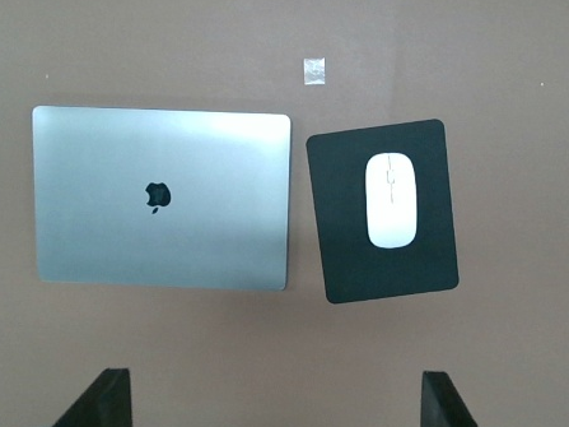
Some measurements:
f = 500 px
Q: Along a one-metre shelf, which could you line up more of, end to end: the laptop or the white mouse?
A: the white mouse
Q: A case fits the laptop snugly. Would there be room to spare if the white mouse were put in it instead?
A: yes
Q: After spinning the image a full circle, would the laptop lie right or left of centre?
A: left
Q: Starting at the white mouse in the picture, which horizontal direction leads toward the laptop, right or left?
A: left
